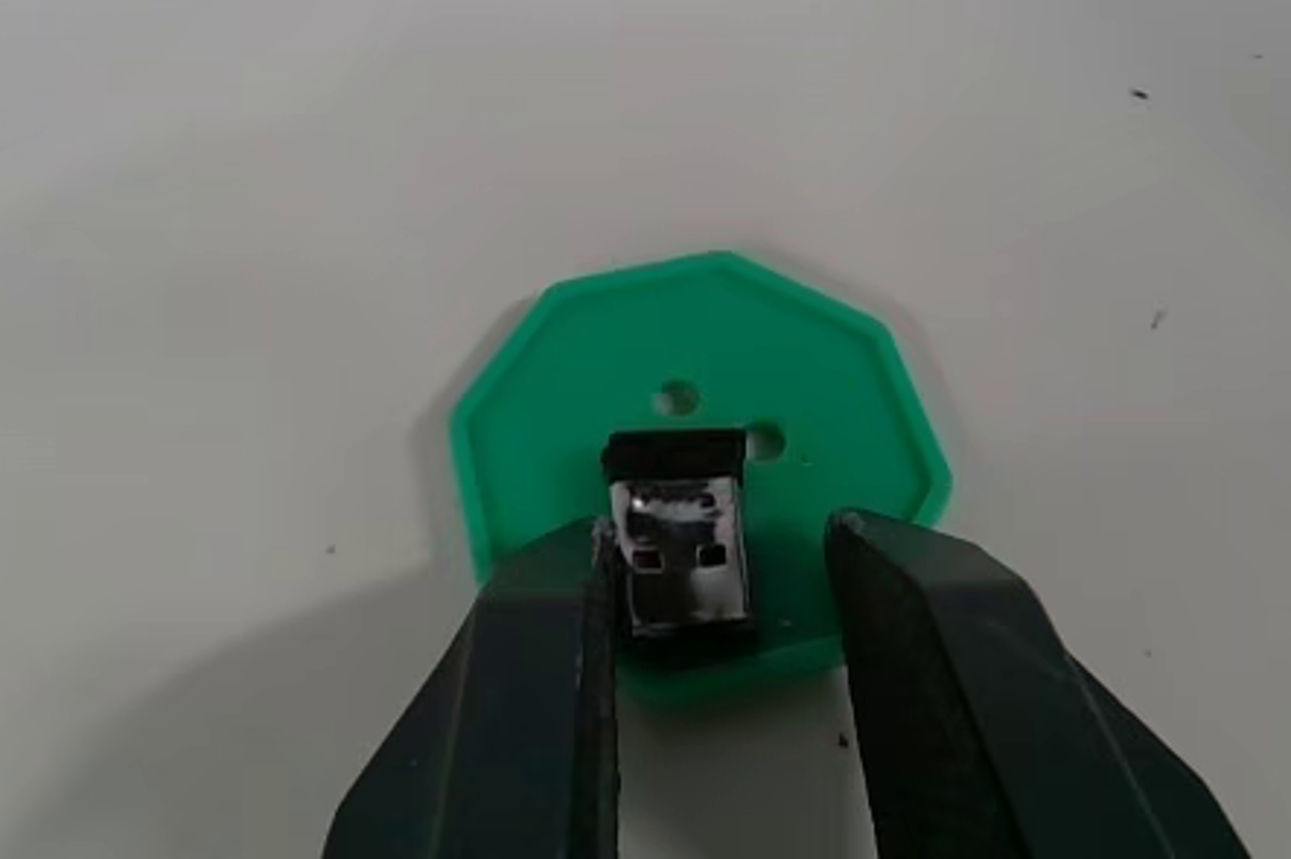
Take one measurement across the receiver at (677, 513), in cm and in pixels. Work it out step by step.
True size ≈ 1.9 cm
Endpoints: (673, 432), (683, 633)
Size in the image = sqrt((683 - 673)^2 + (633 - 432)^2) = 201 px
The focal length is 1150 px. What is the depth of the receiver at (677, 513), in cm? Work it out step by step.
Distance from the camera = focal length * true size / size in the image = 1150 * 1.9 / 201 = 10.9 cm
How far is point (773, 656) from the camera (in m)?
0.102
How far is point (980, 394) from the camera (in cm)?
12.0
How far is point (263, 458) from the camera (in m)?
0.119
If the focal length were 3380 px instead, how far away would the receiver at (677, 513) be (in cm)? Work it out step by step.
Distance from the camera = focal length * true size / size in the image = 3380 * 1.9 / 201 = 32.0 cm
